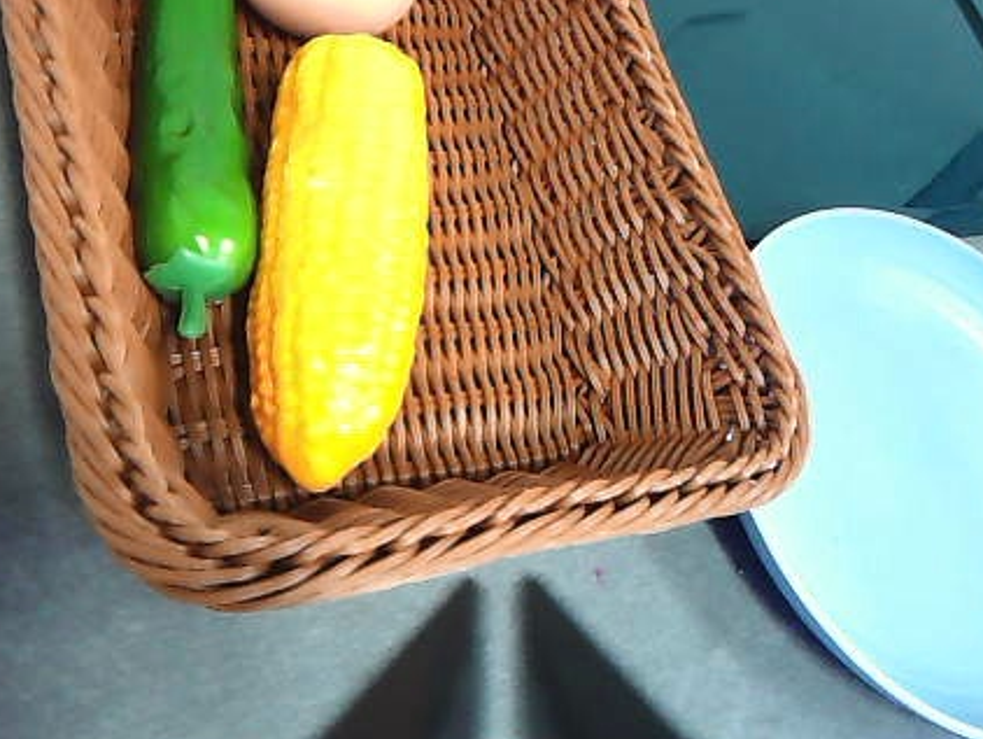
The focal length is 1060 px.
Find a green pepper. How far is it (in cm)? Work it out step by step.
Location: (192, 92)
Edges: (142, 65), (239, 63)
Size in the image = √((239 - 142)² + (65 - 63)²) = 97 px
Real size ≈ 2.8 cm
Depth = focal length × real size / size in the image = 1060 × 2.8 / 97 = 30.6 cm
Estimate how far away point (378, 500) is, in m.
0.275
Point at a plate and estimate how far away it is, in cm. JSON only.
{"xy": [963, 465], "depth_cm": 41.5}
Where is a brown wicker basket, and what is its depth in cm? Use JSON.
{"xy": [439, 523], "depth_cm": 24.0}
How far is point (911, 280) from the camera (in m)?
0.438
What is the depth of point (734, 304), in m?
0.319
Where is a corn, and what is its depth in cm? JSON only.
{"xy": [338, 259], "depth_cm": 27.7}
